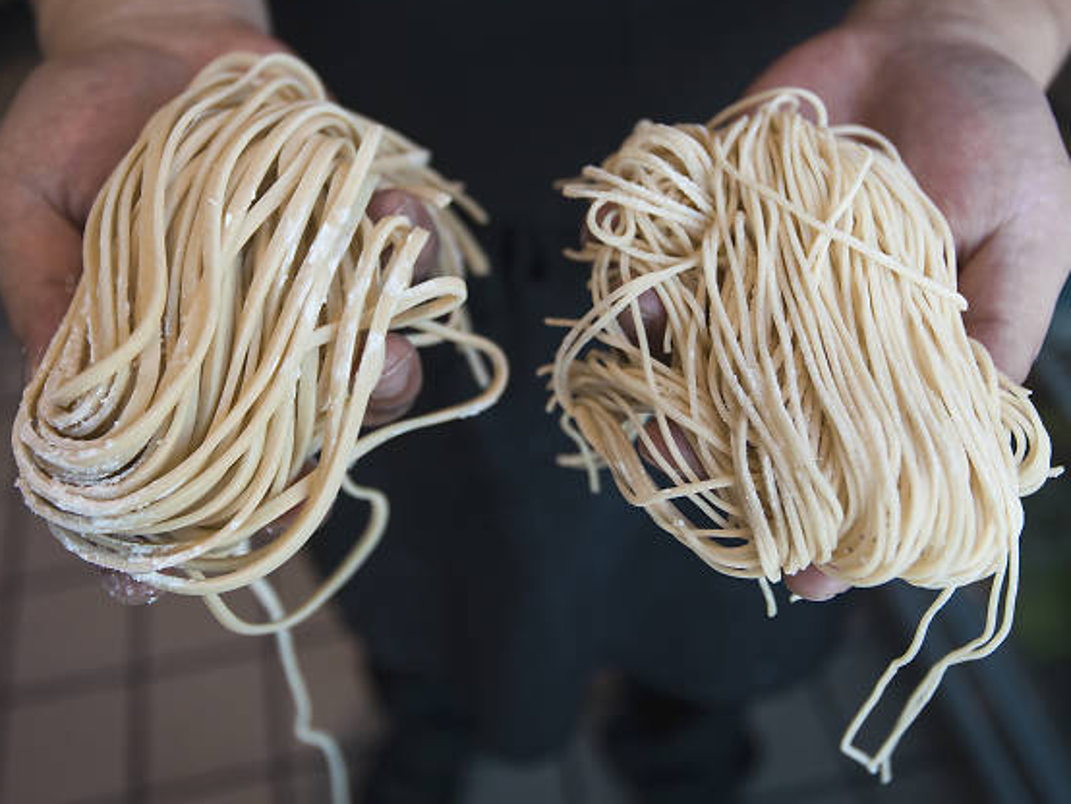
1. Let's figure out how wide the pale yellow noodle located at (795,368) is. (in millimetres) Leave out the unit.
124
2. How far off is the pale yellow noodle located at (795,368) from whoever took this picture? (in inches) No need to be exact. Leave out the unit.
14
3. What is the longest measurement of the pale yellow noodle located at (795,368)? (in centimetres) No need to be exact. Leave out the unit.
18
